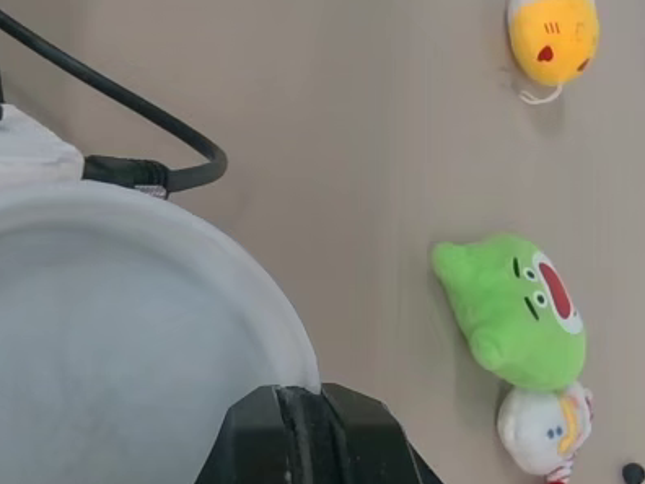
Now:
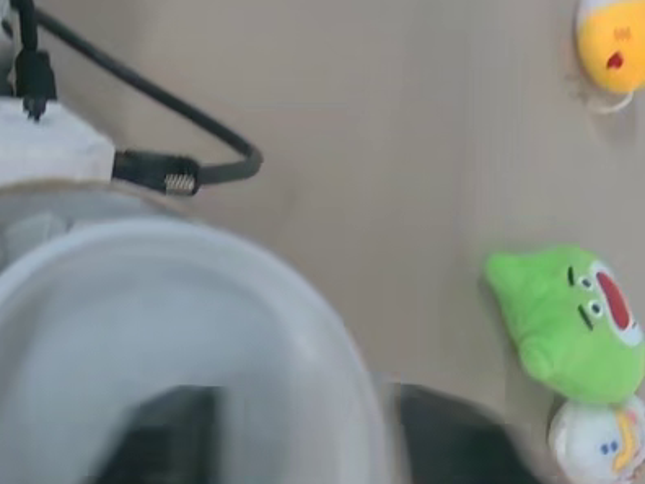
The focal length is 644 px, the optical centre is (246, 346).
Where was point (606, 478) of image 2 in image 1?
[552, 460]
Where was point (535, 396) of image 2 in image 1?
[483, 386]
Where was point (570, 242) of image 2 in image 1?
[511, 232]
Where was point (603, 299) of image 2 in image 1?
[546, 289]
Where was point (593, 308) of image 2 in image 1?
[538, 299]
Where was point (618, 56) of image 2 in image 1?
[548, 49]
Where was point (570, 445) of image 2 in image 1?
[519, 432]
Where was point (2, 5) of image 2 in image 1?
out of view
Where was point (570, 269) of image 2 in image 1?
[515, 261]
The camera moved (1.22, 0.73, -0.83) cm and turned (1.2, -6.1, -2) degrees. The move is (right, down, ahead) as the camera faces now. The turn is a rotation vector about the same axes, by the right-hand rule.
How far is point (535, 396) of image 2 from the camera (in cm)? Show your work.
In image 1: (483, 386)
Lens distortion: small
Corrected for the turn = (483, 386) rotated by (-1.2, 6.1, 2) degrees = (563, 412)
Disparity in x = 563 - 535 = 28 px
Pixels from centre = 563 - 246 = 317 px
Depth = (focal length * move right - pixels from centre * move ahead) / disparity = (644 * 1.22 - 317 * (-0.83)) / 28 = (785.68 - (-263.11)) / 28 = 1048.79 / 28 = 37.5 cm
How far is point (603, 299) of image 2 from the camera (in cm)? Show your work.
In image 1: (546, 289)
Lens distortion: small
Corrected for the turn = (546, 289) rotated by (-1.2, 6.1, 2) degrees = (635, 312)
Disparity in x = 635 - 603 = 32 px
Pixels from centre = 635 - 246 = 389 px
Depth = (focal length * move right - pixels from centre * move ahead) / disparity = (644 * 1.22 - 389 * (-0.83)) / 32 = (785.68 - (-322.87)) / 32 = 1108.55 / 32 = 34.6 cm
